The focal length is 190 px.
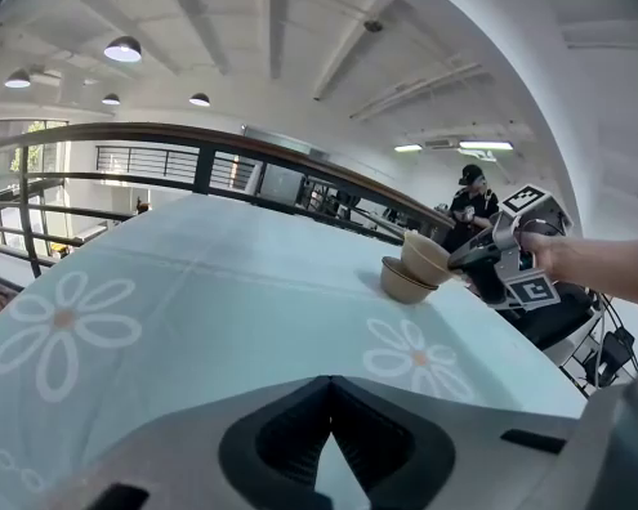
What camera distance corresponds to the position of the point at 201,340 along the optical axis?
138 mm

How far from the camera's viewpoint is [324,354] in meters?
0.17

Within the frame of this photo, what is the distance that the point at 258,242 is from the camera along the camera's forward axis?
37.2 cm

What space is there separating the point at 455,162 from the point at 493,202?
3827 mm

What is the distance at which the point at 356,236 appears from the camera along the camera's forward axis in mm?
737

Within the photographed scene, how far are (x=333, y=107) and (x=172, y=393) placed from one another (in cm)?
657.0

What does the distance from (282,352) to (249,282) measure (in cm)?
11.3

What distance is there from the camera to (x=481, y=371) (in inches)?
7.74

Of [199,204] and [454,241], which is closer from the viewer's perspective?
[199,204]

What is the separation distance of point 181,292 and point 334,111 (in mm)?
6531

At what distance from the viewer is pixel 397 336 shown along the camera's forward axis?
22.5 centimetres

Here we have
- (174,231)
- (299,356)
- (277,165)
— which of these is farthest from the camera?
(277,165)

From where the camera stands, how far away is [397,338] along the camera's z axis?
0.736 feet

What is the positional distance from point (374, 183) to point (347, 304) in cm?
75.2

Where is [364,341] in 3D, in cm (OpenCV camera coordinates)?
(5.0, 9.6, 19.9)

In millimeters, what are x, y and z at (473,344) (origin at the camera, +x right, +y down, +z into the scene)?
(272, 149, 262)

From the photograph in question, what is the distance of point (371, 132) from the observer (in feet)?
18.31

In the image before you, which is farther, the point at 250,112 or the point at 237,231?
the point at 250,112

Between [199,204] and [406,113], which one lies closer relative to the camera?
[199,204]

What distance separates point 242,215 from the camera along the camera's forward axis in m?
0.52

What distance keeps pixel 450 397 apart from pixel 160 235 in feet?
1.51

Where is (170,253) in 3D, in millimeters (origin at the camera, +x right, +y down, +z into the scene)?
(-208, -8, 242)

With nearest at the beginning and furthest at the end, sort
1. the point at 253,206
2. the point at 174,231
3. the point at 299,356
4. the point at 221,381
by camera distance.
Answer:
1. the point at 221,381
2. the point at 299,356
3. the point at 174,231
4. the point at 253,206
